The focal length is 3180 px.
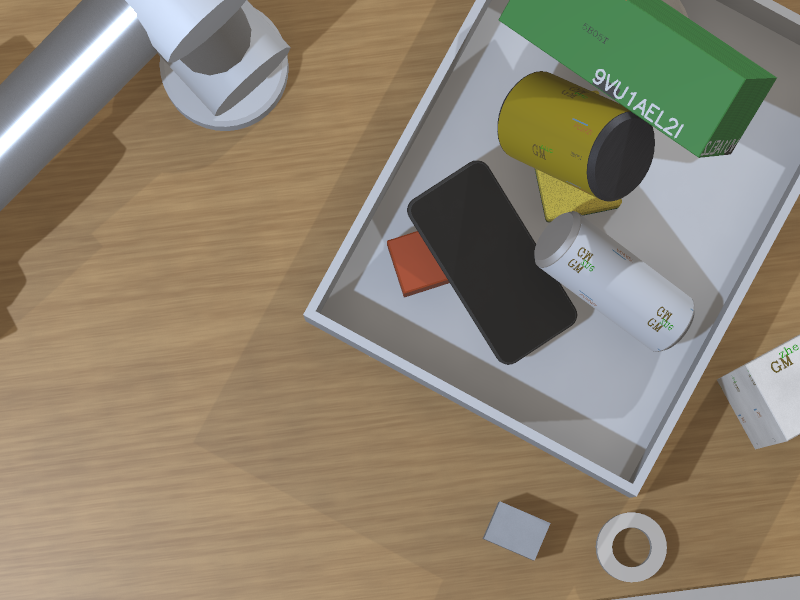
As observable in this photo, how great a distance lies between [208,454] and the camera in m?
2.583

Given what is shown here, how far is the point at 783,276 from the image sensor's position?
8.515 feet

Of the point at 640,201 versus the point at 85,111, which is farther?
the point at 640,201

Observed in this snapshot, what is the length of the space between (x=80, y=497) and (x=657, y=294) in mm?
495

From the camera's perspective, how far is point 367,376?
2.588 meters

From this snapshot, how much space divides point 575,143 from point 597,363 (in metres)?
0.216

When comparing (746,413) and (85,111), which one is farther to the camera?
(746,413)

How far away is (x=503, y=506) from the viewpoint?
253.6cm

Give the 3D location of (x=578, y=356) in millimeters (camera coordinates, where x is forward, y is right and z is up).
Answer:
(2587, 145, -46)

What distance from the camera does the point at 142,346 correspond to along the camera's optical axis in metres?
2.590

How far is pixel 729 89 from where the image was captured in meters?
2.422

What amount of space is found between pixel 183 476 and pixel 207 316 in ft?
0.432

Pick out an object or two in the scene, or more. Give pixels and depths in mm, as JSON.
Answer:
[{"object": "box", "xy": [651, 65], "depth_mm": 2448}]

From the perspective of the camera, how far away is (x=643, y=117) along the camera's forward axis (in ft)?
8.052

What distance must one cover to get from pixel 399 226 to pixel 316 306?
0.121m

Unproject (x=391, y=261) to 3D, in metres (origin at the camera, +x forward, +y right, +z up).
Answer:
(2.593, -0.007, 0.031)

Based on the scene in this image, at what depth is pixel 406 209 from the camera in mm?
2596

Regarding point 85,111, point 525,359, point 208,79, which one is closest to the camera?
point 85,111
